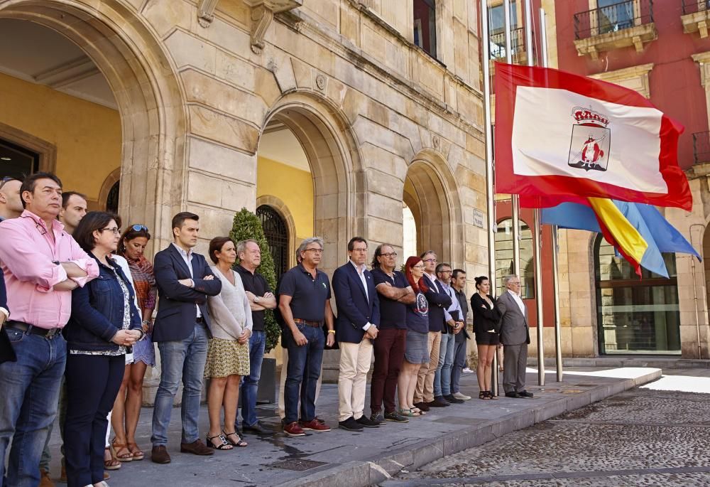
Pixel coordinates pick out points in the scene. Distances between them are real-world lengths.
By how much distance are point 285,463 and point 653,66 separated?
22.6 m

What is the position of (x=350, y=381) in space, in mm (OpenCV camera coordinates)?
(-46, 1381, 6504)

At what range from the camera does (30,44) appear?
9.93 meters

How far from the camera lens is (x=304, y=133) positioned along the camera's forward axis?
11.4 m

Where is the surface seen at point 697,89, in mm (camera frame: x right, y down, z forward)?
(11660, -5220, 22078)

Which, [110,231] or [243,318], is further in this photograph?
[243,318]

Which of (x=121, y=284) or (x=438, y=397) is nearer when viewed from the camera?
(x=121, y=284)

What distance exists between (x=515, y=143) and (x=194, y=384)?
20.7 ft

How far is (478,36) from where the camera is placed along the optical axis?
16.8 m

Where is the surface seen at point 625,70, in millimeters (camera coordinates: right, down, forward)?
(9651, -6189, 23172)

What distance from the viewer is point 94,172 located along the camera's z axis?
1259cm

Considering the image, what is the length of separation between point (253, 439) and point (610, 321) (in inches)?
795

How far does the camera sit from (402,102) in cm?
1292

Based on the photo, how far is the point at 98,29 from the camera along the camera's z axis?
7887 mm

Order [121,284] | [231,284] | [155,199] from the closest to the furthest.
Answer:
1. [121,284]
2. [231,284]
3. [155,199]

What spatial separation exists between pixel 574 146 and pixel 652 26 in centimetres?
1537

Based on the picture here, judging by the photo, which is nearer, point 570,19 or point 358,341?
point 358,341

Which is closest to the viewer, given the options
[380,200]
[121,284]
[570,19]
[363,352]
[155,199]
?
[121,284]

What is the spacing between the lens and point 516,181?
374 inches

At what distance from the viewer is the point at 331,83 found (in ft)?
36.1

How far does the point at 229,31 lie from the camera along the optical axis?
9109mm

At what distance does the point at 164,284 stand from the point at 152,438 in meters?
1.16

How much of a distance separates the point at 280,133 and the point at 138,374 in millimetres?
10058
